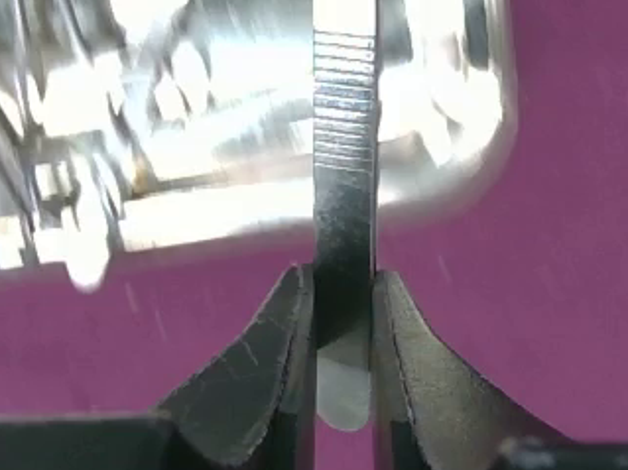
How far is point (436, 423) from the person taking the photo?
0.252 feet

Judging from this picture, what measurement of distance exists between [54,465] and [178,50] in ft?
0.601

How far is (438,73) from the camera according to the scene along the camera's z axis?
0.202 meters

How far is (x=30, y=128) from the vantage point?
0.720ft

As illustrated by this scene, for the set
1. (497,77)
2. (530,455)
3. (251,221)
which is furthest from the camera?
(251,221)

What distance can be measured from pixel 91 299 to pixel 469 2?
14.6 cm

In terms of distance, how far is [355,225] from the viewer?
12.8 cm

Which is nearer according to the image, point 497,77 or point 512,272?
point 497,77

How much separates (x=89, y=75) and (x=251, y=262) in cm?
7.1

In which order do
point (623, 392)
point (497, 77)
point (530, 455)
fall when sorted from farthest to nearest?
point (623, 392) → point (497, 77) → point (530, 455)

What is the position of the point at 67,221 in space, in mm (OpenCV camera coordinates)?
(-72, -4, 232)

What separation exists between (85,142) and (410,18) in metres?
0.097

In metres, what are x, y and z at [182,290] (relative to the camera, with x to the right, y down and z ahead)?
(-0.041, 0.017, 0.243)

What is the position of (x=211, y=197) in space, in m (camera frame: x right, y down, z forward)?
(-0.029, -0.011, 0.226)

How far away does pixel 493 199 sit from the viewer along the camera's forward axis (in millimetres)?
220

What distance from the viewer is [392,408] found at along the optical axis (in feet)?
0.273

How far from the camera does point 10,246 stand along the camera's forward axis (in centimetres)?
23.7

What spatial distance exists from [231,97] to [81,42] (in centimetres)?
4.2

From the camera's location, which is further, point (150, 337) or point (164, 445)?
point (150, 337)

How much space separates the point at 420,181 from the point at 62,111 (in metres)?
0.102

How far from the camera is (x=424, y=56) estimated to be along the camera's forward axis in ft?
0.656

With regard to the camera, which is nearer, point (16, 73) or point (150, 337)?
point (16, 73)

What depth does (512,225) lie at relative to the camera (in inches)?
8.82
